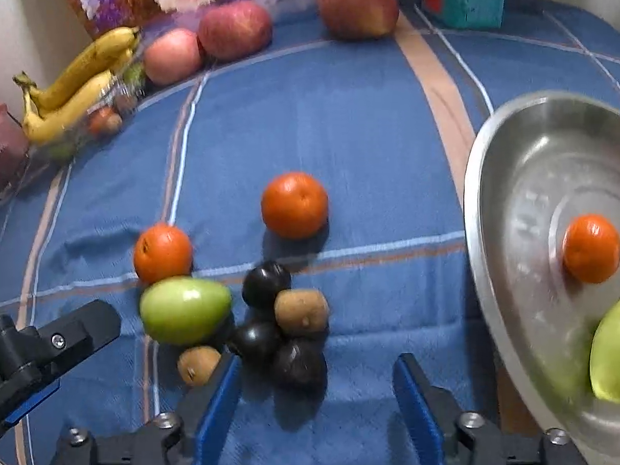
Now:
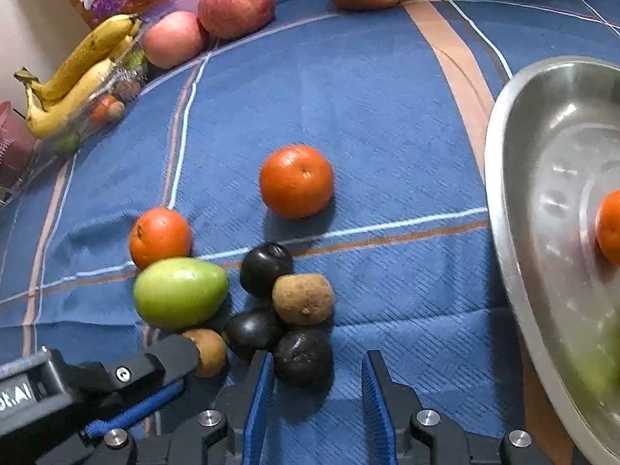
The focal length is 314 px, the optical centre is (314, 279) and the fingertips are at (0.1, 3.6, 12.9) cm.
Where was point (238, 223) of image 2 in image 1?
[237, 241]
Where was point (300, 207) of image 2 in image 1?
[299, 229]
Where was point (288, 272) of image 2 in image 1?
[286, 287]
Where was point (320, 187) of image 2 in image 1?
[317, 211]
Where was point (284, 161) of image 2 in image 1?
[285, 187]
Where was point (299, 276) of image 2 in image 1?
[299, 292]
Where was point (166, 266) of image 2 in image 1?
[173, 285]
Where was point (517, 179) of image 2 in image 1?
[492, 207]
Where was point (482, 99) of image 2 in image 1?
[464, 133]
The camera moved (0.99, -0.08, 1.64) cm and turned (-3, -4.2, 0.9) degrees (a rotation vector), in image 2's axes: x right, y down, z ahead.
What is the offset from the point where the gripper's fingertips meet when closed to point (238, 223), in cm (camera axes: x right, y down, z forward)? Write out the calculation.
In image 1: (237, 241)
Lens distortion: small
Corrected for the turn = (237, 241) rotated by (3, 4.2, -0.9) degrees = (260, 226)
Shift in x = 260 − 238 = 22 px
Pixels from centre = 260 − 314 = -54 px
Depth = (focal length × move right − pixels from centre × move ahead) ÷ shift = (314 × 0.99 − (-54) × 1.64) ÷ 22 = (310.86 − (-88.56)) ÷ 22 = 399.42 ÷ 22 = 18.2 cm
Right of the camera ≈ -4.6 cm
Down from the camera ≈ -3.3 cm
From the fingertips = (right, down, depth) − fingertips = (-4.6, -3.3, 18.2) − (0.1, 3.6, 12.9) = (-4.7, -6.9, 5.3) cm
Between the fingers? no
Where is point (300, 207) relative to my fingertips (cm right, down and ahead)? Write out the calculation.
In image 1: (299, 229)
Lens distortion: small
Corrected for the turn = (299, 229) rotated by (3, 4.2, -0.9) degrees = (321, 212)
Shift in x = 321 − 300 = 21 px
Pixels from centre = 321 − 314 = 7 px
Depth = (focal length × move right − pixels from centre × move ahead) ÷ shift = (314 × 0.99 − 7 × 1.64) ÷ 21 = (310.86 − 11.48) ÷ 21 = 299.38 ÷ 21 = 14.3 cm
Right of the camera = (x − centre x) × depth ÷ focal length = (300 − 314) × 14.3 ÷ 314 = -0.6 cm
Down from the camera = (y − centre y) × depth ÷ focal length = (207 − 279) × 14.3 ÷ 314 = -3.3 cm
From the fingertips = (right, down, depth) − fingertips = (-0.6, -3.3, 14.3) − (0.1, 3.6, 12.9) = (-0.7, -6.9, 1.4) cm
Between the fingers? no
